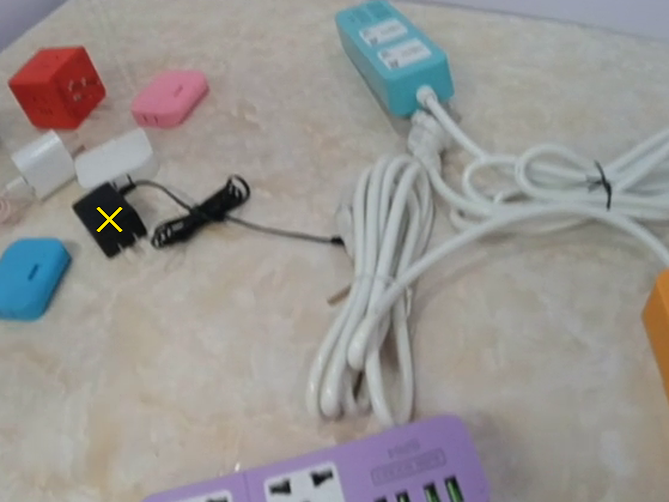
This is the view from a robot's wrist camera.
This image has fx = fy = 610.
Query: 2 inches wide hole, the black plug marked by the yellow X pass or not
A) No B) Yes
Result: B
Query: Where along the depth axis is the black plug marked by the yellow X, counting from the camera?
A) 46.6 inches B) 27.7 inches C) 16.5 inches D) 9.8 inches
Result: C
